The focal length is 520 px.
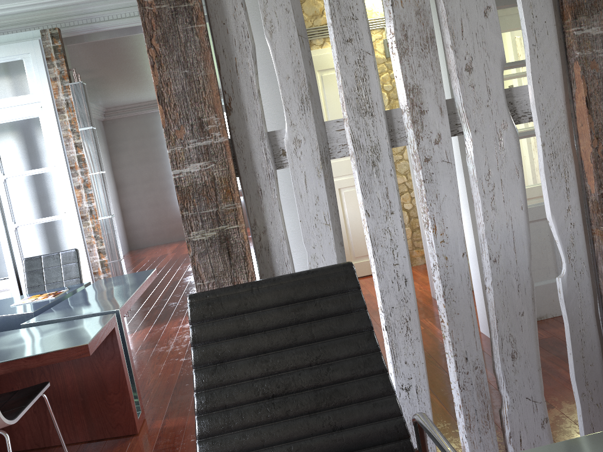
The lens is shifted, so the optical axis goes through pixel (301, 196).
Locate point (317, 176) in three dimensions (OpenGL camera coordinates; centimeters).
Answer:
(5, 6, -160)

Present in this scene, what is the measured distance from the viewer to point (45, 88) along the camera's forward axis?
4.51 metres

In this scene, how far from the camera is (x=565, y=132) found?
1.67 m

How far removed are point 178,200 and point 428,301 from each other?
304 cm

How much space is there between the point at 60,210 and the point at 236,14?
368 centimetres

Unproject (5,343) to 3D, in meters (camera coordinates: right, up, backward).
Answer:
(-1.47, -0.73, -2.59)

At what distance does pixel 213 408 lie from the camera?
1217 millimetres

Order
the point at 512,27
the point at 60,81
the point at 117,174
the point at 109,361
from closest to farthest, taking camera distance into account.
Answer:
the point at 109,361
the point at 512,27
the point at 60,81
the point at 117,174

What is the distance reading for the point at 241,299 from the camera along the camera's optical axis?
125cm

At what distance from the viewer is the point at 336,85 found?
16.6 ft

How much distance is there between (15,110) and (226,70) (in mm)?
3737

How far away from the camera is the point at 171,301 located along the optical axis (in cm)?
575

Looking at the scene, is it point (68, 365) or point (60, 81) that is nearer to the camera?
point (68, 365)

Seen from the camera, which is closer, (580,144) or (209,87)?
(209,87)

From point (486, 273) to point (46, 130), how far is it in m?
4.10

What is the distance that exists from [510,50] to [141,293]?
170 inches

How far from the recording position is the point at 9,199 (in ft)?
14.9

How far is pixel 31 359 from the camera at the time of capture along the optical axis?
230 cm

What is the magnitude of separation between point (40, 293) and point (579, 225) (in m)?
3.62

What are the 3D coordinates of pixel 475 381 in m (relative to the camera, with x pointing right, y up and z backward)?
(0.56, -0.60, -1.69)

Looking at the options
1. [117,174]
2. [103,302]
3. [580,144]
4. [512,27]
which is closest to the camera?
[580,144]

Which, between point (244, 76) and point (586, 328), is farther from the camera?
point (586, 328)

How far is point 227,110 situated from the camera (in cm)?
156
